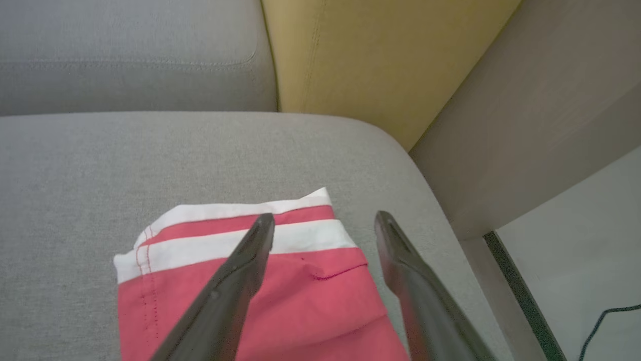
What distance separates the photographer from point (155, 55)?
0.38 meters

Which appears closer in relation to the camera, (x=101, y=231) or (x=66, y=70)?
(x=101, y=231)

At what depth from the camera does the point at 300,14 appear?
36.7cm

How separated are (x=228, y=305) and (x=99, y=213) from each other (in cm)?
19.6

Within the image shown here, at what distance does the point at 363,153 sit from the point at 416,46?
0.535 feet

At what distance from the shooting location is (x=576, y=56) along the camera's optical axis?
303 mm

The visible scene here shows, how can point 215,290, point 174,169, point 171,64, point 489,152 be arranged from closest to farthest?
1. point 215,290
2. point 174,169
3. point 171,64
4. point 489,152

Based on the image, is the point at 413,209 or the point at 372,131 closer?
the point at 413,209

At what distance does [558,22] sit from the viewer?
0.32 m

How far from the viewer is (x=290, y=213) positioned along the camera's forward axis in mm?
223

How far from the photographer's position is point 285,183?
256mm

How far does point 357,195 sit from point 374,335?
0.14 m

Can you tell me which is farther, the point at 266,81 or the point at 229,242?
the point at 266,81

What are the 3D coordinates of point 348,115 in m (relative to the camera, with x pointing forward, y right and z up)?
(0.417, 0.045, 0.106)

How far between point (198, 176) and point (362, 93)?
264mm

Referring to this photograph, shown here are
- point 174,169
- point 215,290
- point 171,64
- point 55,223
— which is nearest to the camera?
point 215,290

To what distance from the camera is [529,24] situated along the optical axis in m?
0.34

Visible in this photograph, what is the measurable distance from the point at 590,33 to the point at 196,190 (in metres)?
0.47

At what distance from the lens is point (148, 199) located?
20.9 cm

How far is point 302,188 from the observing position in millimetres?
256

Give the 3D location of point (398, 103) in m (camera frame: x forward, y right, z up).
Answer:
(0.410, 0.125, 0.124)

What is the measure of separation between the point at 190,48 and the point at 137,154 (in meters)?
0.25

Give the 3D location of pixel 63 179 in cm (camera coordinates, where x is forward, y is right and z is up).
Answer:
(20.4, -21.9, 0.1)
